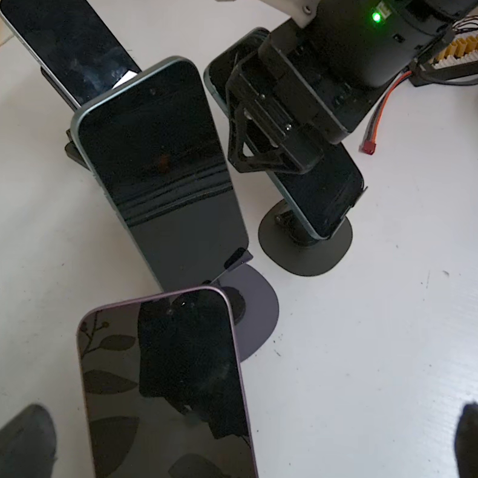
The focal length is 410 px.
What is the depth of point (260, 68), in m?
0.22
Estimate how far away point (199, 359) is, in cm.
18.4
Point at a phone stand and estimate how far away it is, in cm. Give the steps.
Location: (307, 256)
Edges: (259, 229), (345, 253)
Size in the image = √((345 - 259)² + (253 - 229)²) = 89 px
Physical size ≈ 8.0 cm
Depth = focal length · physical size / size in the image = 410 · 8.0 / 89 = 36.9 cm
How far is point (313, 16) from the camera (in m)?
0.21
